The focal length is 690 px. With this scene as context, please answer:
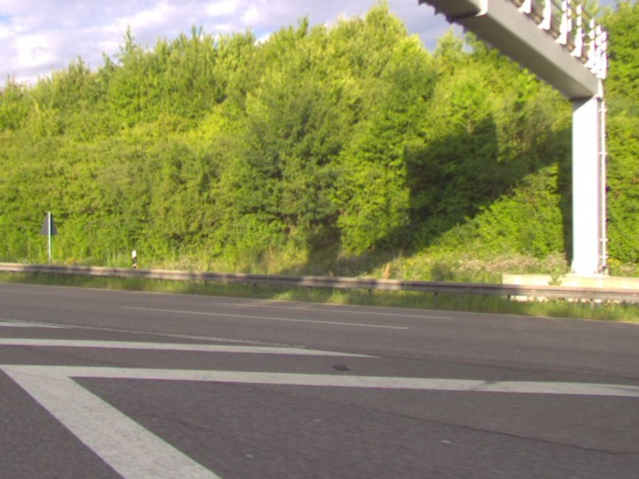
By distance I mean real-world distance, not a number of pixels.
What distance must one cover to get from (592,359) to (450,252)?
1746cm

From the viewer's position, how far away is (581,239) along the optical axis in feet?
72.8

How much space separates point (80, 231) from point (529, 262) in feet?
65.4

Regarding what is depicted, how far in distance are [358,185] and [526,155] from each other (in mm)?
6325

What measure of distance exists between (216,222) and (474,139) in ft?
35.8

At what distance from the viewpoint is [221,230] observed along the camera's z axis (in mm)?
30269

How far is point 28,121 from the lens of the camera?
153 ft

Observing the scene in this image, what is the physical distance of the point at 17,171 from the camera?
3476 centimetres

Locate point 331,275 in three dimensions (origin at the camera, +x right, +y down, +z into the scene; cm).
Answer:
(38, 133, 2660)

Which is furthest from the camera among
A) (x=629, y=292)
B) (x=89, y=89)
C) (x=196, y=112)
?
(x=89, y=89)

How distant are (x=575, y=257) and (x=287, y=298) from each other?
32.0 feet

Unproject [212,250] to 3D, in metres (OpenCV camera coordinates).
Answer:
(-4.72, 0.49, 29.96)

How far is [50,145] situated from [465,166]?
2406cm

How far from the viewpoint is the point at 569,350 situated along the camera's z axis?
33.0 ft

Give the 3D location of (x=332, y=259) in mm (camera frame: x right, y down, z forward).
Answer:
(431, 783, 28425)

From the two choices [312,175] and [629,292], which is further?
[312,175]

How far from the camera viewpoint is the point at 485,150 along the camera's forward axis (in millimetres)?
26630

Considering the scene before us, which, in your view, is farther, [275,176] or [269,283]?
[275,176]

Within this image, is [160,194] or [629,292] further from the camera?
[160,194]

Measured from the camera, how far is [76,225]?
32.2 meters

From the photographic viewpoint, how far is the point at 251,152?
29833 mm

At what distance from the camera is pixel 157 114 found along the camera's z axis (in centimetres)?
4272

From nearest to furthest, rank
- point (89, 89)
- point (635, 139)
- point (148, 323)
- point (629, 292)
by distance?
point (148, 323) → point (629, 292) → point (635, 139) → point (89, 89)
